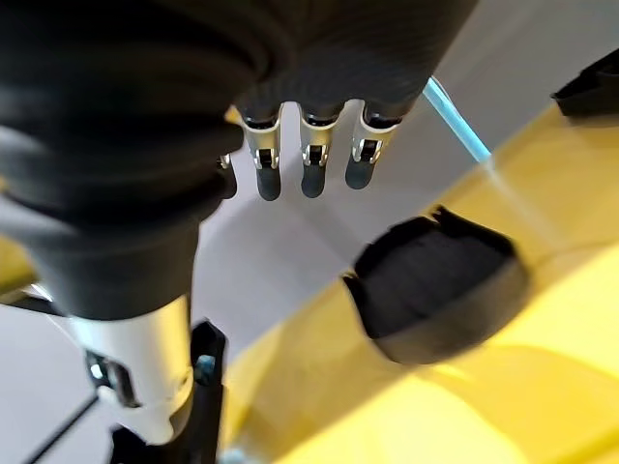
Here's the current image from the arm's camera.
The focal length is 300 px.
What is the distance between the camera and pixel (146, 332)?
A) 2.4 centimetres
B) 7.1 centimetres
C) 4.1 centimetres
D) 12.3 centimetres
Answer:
B
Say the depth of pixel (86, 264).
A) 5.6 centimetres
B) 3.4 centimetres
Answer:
A
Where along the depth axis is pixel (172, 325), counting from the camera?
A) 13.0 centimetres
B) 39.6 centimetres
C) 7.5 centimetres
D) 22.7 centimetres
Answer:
C
